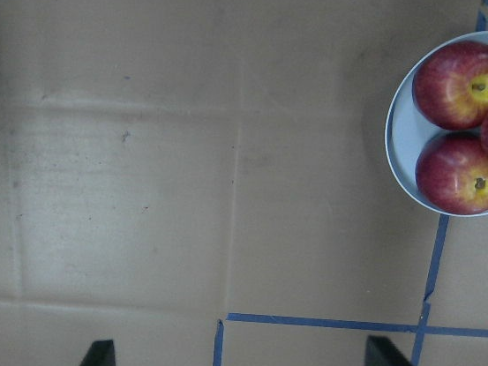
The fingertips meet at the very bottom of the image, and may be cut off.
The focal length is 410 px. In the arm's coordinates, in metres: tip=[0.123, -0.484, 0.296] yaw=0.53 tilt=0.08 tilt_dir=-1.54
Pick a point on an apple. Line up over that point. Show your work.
Apple: pixel (451, 78)
Spot straight below the gripper: (230, 206)
Error right in the picture ≈ 0.187 m
Error up in the picture ≈ 0.122 m
Picture right, in the arm's axes = (cos(yaw), sin(yaw)) = (cos(0.53), sin(0.53)) = (0.863, 0.506)
Picture up, in the arm's axes = (-sin(yaw), cos(yaw)) = (-0.506, 0.863)
Move = error right × picture right + error up × picture up = 0.187 × (0.863, 0.506) + 0.122 × (-0.506, 0.863) = (0.100, 0.200) m
New position = tip + move = (0.123, -0.484) + (0.100, 0.200) = (0.223, -0.284) m
Distance to move = √(0.100² + 0.200²) = 0.224 m
Lined up to begin with (within 0.02 m)? 0.224 ≥ 0.02, so no
